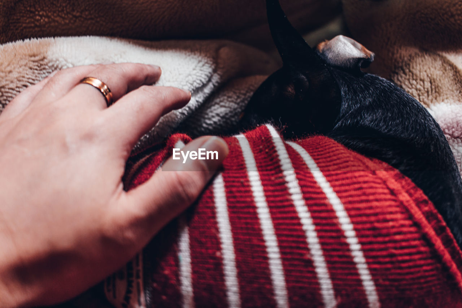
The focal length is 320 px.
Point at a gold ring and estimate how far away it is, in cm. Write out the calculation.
Position in the image: (100, 88)
Edges: (85, 77), (113, 102)
Apparent size = sqrt((113 - 85)^2 + (102 - 77)^2) = 38 px
Actual size ≈ 1.9 cm
Distance from the camera = focal length * actual size / apparent size = 320 * 1.9 / 38 = 16.0 cm
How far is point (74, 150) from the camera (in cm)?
13.8
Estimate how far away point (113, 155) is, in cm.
13.9
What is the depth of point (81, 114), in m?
0.15
